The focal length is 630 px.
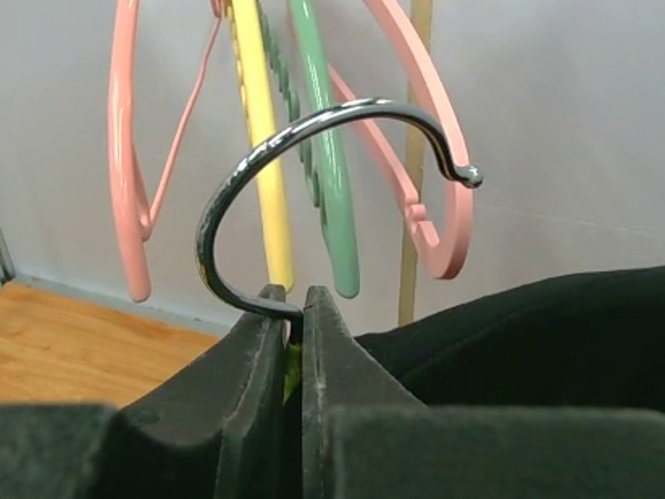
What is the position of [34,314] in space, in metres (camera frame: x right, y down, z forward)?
(-0.411, 0.089, 0.860)

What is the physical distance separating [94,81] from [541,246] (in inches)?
20.82

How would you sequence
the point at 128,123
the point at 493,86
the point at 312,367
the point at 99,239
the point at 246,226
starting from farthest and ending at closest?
the point at 99,239 > the point at 246,226 > the point at 493,86 > the point at 128,123 > the point at 312,367

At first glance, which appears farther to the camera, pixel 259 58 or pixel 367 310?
pixel 367 310

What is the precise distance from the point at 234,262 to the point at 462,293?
0.28 meters

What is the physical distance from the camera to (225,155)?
70.8 cm

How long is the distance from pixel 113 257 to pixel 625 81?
664 millimetres

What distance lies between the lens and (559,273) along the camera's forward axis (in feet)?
2.12

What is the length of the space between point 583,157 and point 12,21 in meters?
0.64

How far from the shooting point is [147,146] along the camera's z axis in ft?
2.43

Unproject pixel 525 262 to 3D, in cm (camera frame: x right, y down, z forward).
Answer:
(20.0, 1.3, 65.5)

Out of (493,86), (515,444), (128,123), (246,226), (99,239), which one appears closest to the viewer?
(515,444)

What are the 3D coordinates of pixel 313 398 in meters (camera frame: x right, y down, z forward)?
(-0.003, 0.020, 0.085)

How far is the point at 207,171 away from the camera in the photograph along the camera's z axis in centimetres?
73.0

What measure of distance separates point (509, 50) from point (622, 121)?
0.12 meters

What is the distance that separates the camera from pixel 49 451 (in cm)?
3.3

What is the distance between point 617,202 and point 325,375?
1.860 feet

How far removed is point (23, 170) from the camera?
0.84 metres

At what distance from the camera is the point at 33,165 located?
2.699 feet

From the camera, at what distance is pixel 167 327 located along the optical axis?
0.84m

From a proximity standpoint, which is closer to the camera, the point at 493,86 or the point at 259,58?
the point at 259,58

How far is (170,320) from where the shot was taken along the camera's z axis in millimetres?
855

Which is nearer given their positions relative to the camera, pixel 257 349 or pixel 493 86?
pixel 257 349
